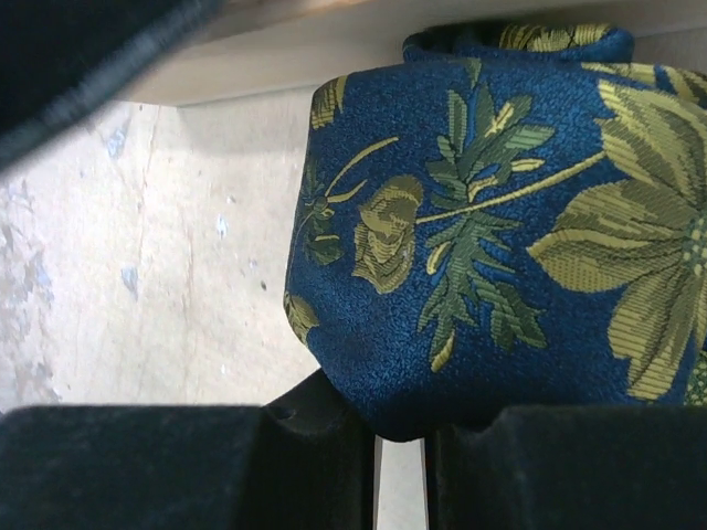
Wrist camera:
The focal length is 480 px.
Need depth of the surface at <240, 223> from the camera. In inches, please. 7.9 in
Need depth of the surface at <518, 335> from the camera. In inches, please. 2.8 in
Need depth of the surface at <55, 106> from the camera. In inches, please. 2.8 in
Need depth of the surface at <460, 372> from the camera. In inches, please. 2.8 in
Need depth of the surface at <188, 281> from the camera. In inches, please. 9.0 in
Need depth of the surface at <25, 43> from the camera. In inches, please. 2.7 in
